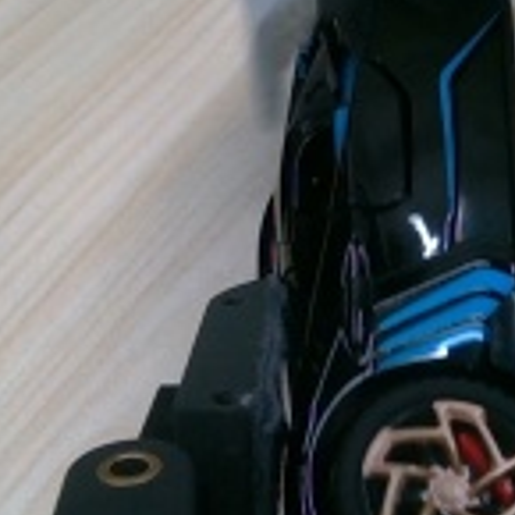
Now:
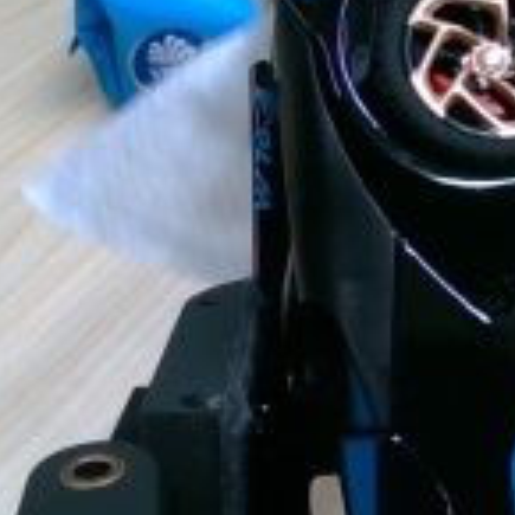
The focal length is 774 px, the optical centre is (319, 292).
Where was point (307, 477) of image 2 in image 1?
moved
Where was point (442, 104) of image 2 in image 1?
moved
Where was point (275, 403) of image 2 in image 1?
on the gripper
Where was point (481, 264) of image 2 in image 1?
moved
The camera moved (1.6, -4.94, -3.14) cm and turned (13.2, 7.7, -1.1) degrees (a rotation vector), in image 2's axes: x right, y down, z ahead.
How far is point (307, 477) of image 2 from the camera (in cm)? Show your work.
Match in image 1: it moved, so can't triangulate
Depth by eye ≈ 8.1 cm
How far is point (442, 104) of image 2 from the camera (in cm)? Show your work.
Match in image 1: it moved, so can't triangulate
Depth by eye ≈ 7.0 cm
